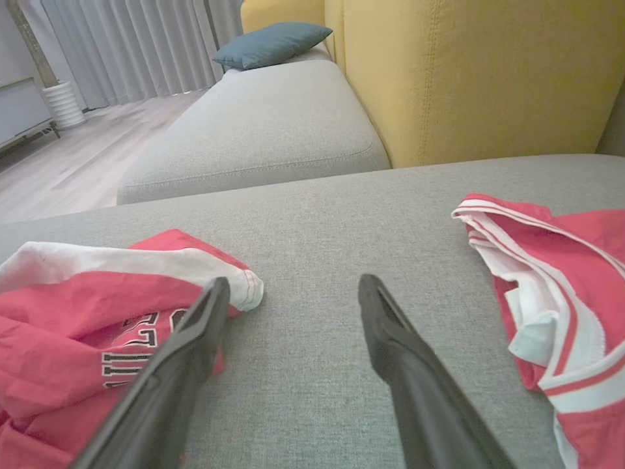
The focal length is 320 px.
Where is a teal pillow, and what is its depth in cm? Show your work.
Pixel: (276, 43)
Edge pixels: (219, 63), (325, 27)
Size in the image = sqrt((325 - 219)^2 + (63 - 27)^2) = 112 px
Real size: about 54.5 cm
Depth = focal length * real size / size in the image = 320 * 54.5 / 112 = 155.7 cm
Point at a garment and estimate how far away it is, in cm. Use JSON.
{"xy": [64, 326], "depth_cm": 16.1}
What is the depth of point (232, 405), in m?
0.189
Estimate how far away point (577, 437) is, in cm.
13.3
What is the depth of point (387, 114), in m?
0.612
